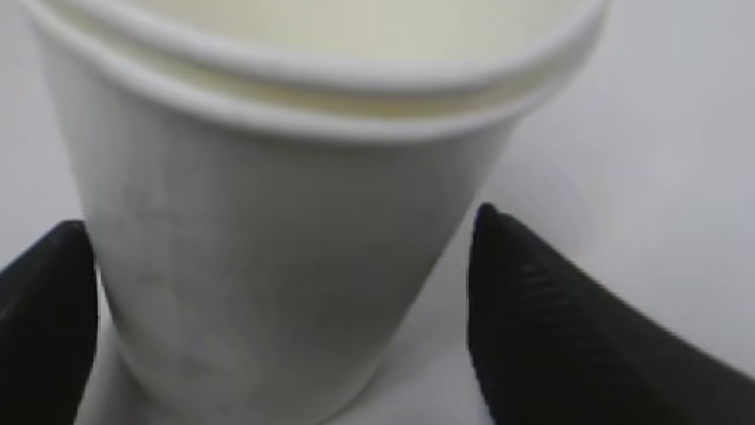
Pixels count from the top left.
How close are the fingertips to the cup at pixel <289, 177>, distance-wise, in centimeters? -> 5.3
